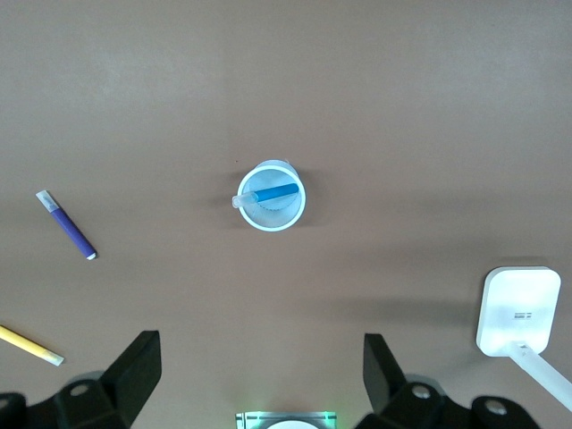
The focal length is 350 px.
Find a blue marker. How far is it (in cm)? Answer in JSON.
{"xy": [45, 197], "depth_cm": 55.1}
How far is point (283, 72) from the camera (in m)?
0.505
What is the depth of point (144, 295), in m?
0.605
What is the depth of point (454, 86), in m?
0.509
